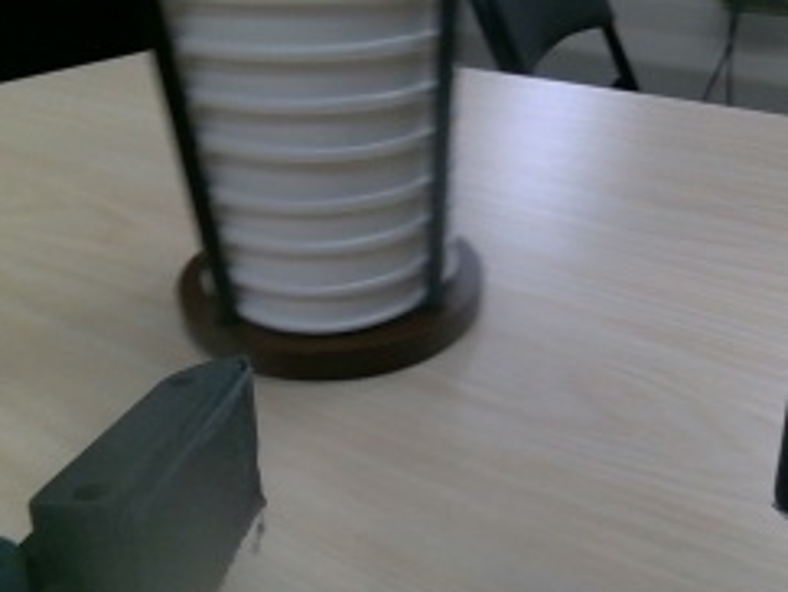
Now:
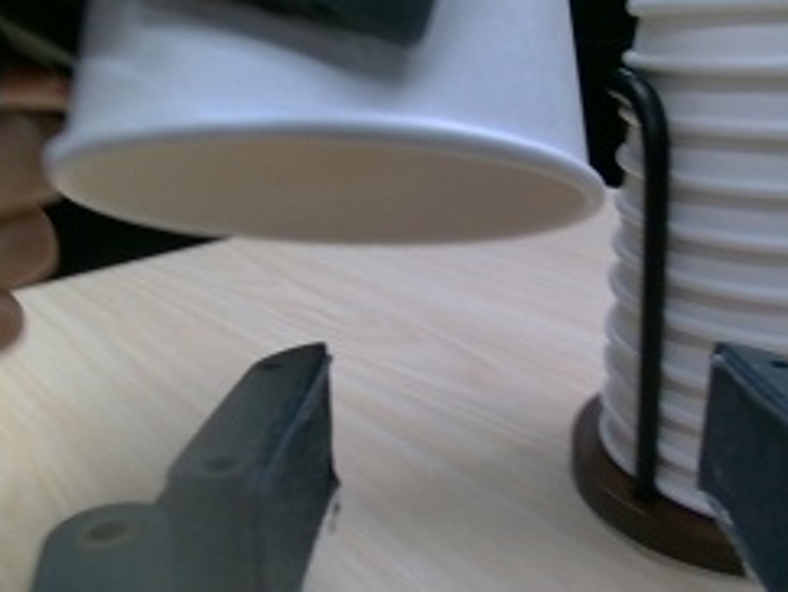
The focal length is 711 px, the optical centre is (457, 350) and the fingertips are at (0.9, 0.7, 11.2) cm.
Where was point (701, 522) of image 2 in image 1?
[291, 339]
